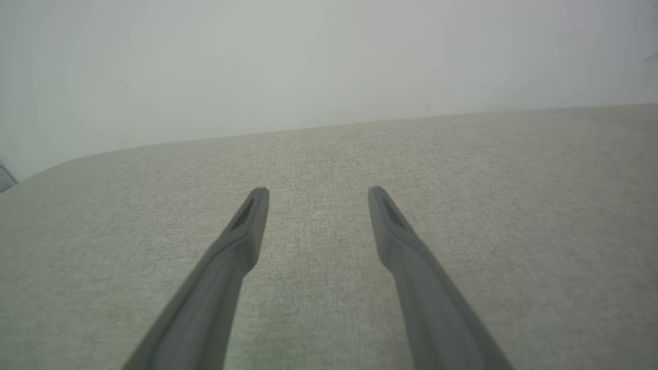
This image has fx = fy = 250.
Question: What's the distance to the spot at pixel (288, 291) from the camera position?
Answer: 131 mm

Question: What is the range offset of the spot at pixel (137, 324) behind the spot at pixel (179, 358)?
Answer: 69 mm

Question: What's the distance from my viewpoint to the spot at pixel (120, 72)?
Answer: 450 mm

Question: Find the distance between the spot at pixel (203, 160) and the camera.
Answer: 272 mm

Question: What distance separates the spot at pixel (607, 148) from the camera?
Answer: 216 mm

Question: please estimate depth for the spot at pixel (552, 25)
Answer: 437 mm

